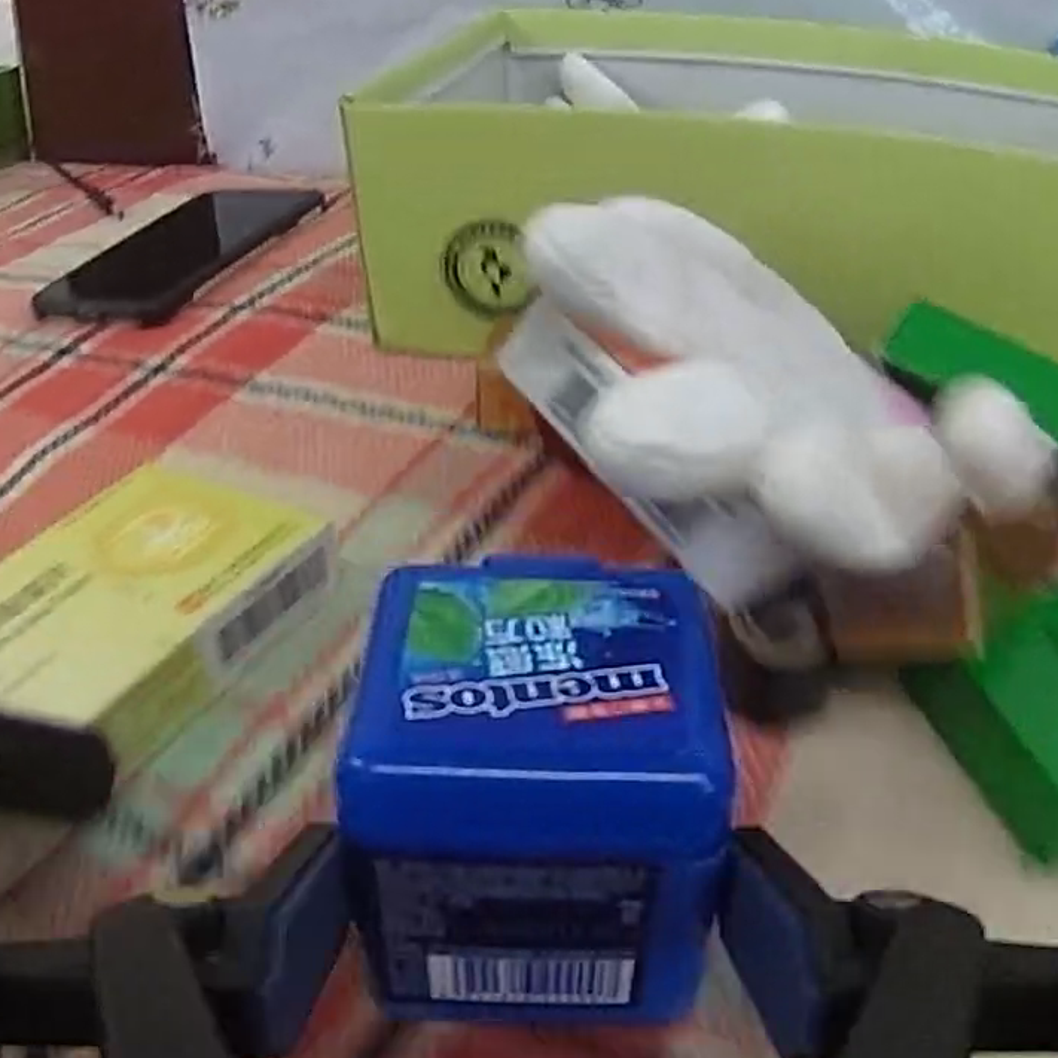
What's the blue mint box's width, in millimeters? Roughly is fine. Roughly 42 mm.
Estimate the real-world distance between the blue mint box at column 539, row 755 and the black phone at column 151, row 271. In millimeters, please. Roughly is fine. Roughly 377 mm.
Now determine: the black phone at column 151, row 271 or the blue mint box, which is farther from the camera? The black phone.
